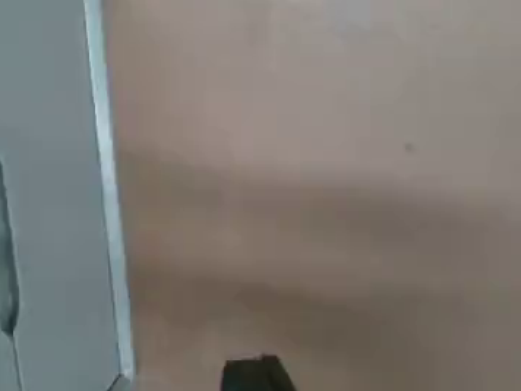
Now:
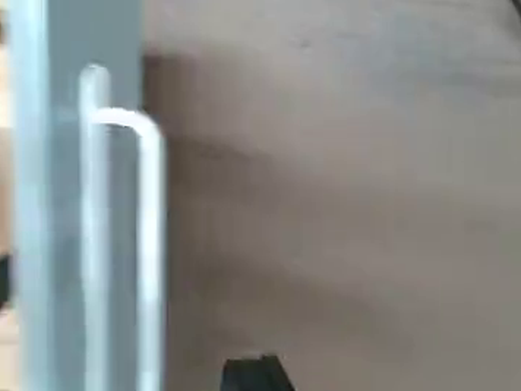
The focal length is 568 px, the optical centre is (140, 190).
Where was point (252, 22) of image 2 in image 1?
out of view
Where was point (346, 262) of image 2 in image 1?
out of view
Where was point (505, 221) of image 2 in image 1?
out of view
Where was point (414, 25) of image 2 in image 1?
out of view
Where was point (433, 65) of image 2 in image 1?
out of view
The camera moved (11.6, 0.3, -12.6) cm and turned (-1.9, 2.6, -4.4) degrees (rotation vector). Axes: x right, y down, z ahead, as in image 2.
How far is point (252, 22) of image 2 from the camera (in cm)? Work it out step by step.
Same point in image 1: out of view, so can't triangulate
Estimated depth ~ 48.7 cm
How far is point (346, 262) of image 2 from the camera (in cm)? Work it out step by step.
Same point in image 1: out of view, so can't triangulate
Estimated depth ~ 50.4 cm
